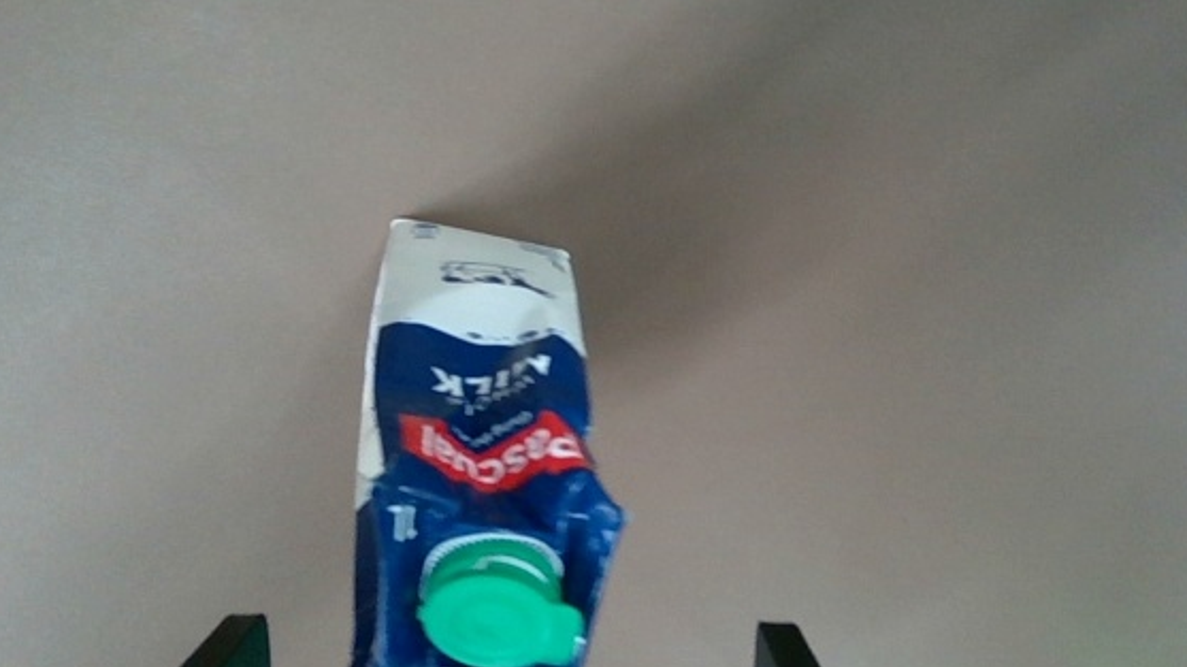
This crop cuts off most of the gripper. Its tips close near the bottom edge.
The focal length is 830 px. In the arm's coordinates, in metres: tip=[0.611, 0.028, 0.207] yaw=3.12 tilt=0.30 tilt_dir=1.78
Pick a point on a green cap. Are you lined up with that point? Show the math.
Green cap: pixel (495, 614)
Going straight down, the gripper lands at: (518, 597)
Error right in the image ≈ -0.005 m
Error up in the image ≈ -0.005 m
Image right, in the arm's axes = (cos(yaw), sin(yaw)) = (cos(3.12), sin(3.12)) = (-1.000, 0.022)
Image up, in the arm's axes = (-sin(yaw), cos(yaw)) = (-0.022, -1.000)
Move = error right × image right + error up × image up = -0.005 × (-1.000, 0.022) + (-0.005) × (-0.022, -1.000) = (0.005, 0.005) m
New position = tip + move = (0.611, 0.028) + (0.005, 0.005) = (0.616, 0.033) m
Distance to move = √(0.005² + 0.005²) = 0.007 m
Lined up (within 0.02 m)? 0.007 < 0.02, so yes
